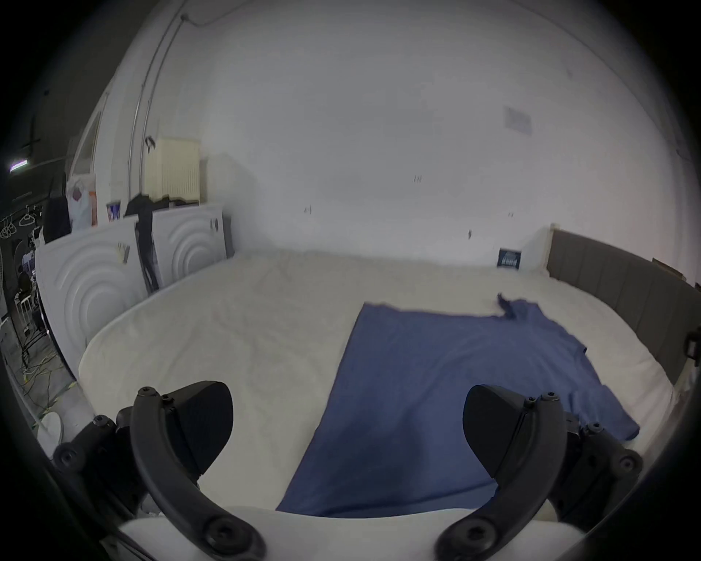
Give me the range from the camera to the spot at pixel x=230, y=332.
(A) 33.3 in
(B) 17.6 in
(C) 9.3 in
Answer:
(B) 17.6 in
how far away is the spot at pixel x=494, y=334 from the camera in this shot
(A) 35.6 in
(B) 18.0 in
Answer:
(B) 18.0 in
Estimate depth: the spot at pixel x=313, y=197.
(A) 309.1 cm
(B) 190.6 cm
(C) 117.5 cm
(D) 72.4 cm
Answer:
(C) 117.5 cm
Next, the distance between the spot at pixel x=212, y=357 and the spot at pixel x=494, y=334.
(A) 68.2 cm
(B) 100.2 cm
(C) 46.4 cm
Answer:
(A) 68.2 cm
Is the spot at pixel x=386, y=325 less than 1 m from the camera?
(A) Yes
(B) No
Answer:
(A) Yes
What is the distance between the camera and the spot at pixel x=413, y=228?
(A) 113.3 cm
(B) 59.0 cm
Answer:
(A) 113.3 cm
